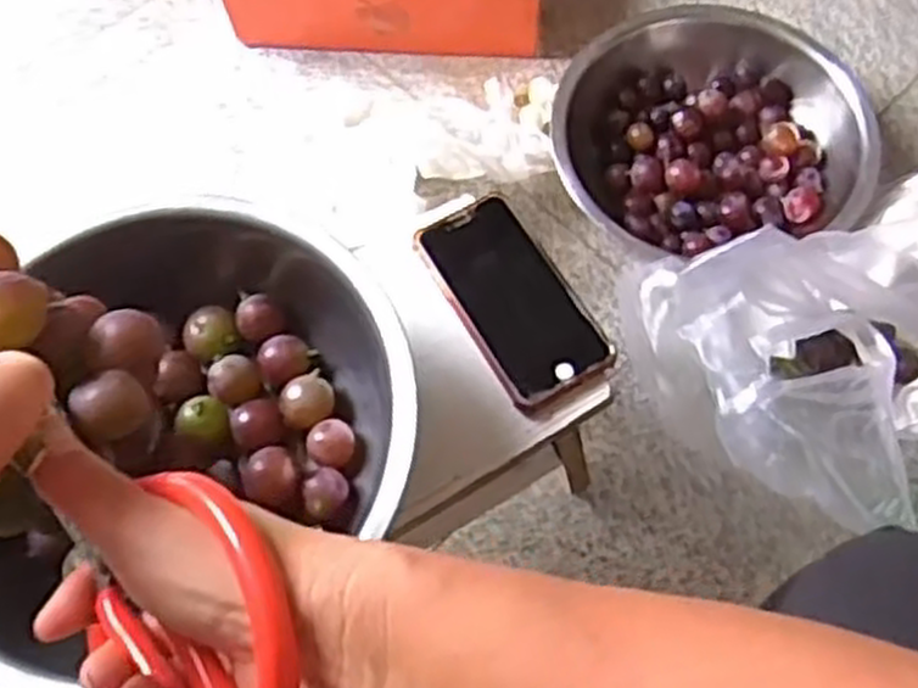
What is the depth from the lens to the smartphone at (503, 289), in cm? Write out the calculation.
Edges: (450, 210), (571, 391)
True span parallel to the image plane ~ 13.4 cm
Span in the image = sqrt((571 - 450)**2 + (391 - 210)**2) = 218 px
Focal length ~ 980 px
Depth = focal length * true span / span in the image = 980 * 13.4 / 218 = 60.2 cm
